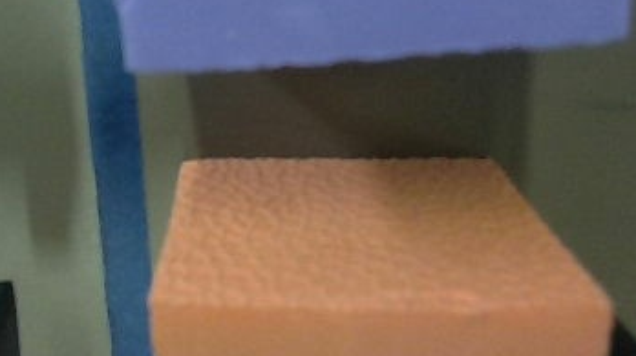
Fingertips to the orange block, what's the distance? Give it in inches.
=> 2.0
